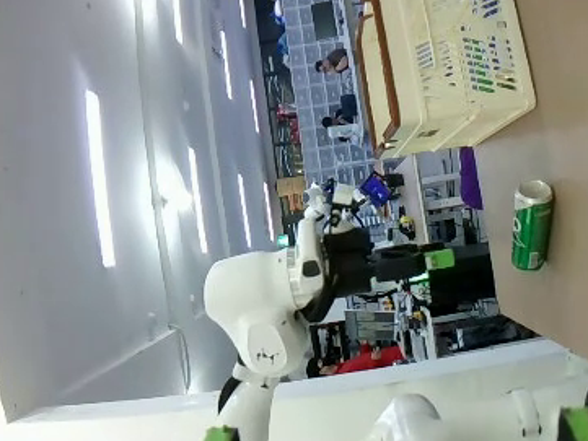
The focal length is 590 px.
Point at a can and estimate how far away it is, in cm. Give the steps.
Position in the image: (533, 228)
Edges: (530, 271), (534, 181)
Size in pixels = √((534 − 530)² + (271 − 181)²) = 90 px
Actual size ≈ 13.3 cm
Distance = focal length × actual size ÷ size in pixels = 590 × 13.3 ÷ 90 = 87.2 cm
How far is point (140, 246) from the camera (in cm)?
337.1
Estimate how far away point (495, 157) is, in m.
1.018
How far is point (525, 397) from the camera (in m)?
0.981
